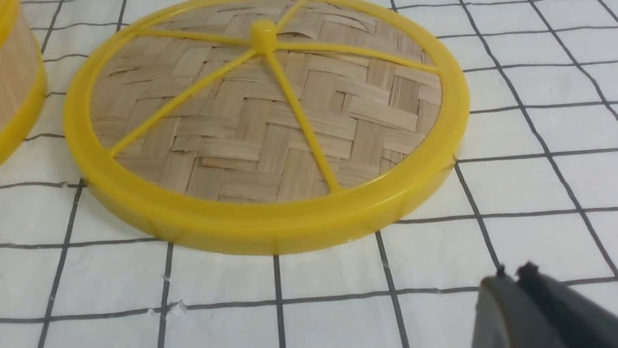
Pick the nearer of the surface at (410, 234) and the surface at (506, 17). The surface at (410, 234) is closest.
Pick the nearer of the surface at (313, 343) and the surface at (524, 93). The surface at (313, 343) is closest.
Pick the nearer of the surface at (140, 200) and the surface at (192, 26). The surface at (140, 200) is closest.
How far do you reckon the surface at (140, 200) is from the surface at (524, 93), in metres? About 0.223m apart.
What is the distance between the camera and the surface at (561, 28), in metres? I'd estimate 0.410m.
